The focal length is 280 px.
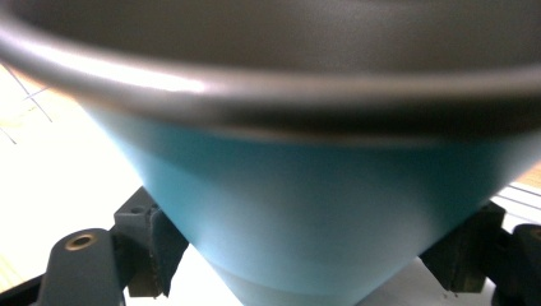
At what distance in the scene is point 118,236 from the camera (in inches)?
2.60

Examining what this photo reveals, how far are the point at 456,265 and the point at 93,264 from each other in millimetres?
85

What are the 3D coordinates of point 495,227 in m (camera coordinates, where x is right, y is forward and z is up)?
(0.054, 0.066, -0.018)

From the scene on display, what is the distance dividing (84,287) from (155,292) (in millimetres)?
23

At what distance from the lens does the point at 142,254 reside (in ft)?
0.22

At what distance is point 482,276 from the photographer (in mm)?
71

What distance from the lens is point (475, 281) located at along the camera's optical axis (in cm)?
7.1

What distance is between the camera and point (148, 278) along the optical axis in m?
0.07

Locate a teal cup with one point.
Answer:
(306, 211)

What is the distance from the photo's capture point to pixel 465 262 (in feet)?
0.23

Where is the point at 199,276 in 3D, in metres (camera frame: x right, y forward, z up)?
(-0.034, 0.134, -0.059)

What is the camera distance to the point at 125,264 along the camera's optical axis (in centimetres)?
6.5

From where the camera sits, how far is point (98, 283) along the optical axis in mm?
51
